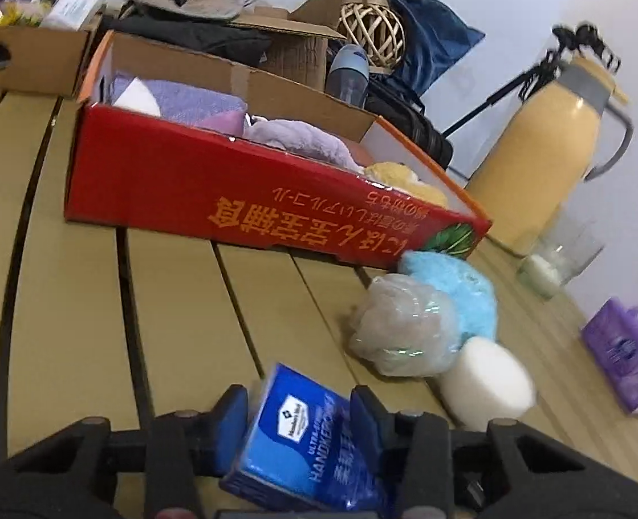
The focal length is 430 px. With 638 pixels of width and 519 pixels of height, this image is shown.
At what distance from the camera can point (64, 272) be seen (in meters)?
0.184

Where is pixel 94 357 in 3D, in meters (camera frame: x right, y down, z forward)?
(-0.094, 0.040, 0.158)

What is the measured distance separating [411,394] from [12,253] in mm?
235

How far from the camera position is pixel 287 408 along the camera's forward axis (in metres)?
0.142

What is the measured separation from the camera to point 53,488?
56 millimetres

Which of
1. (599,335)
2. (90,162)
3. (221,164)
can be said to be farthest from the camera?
(599,335)

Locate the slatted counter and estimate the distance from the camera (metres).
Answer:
[64,309], 0.168 metres

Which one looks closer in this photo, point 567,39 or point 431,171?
point 431,171

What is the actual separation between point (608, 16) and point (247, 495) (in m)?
1.888

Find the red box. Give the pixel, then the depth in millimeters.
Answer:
[247, 195], 244 millimeters

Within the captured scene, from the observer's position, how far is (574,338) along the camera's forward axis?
1.491 ft

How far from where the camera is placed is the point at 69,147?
272mm

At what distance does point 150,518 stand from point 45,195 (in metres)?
0.231

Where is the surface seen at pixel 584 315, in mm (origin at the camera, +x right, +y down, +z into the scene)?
(406, 78, 554)

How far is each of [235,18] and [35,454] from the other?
586mm

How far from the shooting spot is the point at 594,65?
46.2 centimetres

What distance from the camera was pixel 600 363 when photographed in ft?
1.406

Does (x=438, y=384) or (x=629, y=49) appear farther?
(x=629, y=49)

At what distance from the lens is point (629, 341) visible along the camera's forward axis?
0.398 m
